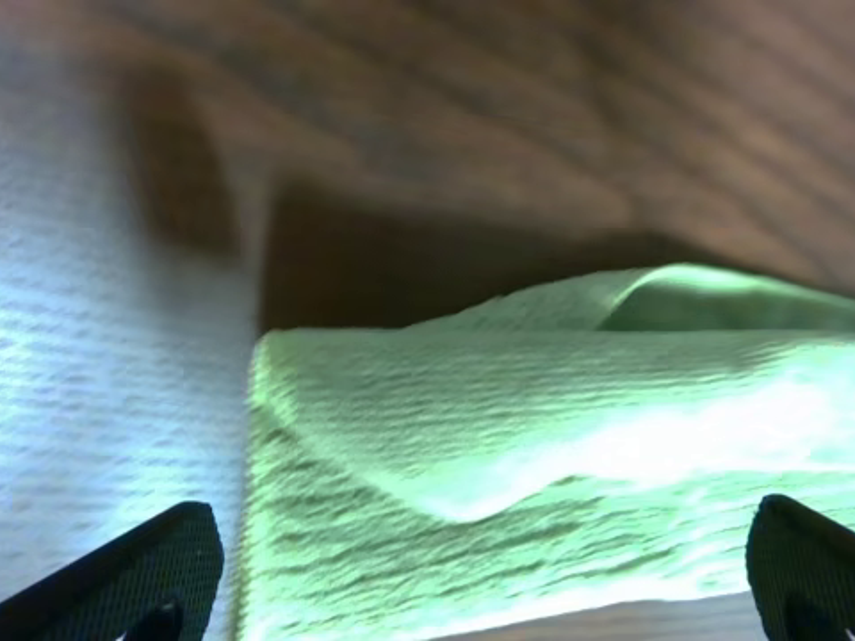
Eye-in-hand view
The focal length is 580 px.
Should you shift left or right to be lined up with the green cloth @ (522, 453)? right
How far ahead of the fingertips is the green cloth, measured along the gripper's pointing direction, in cm? Say it as you would aloud. four centimetres
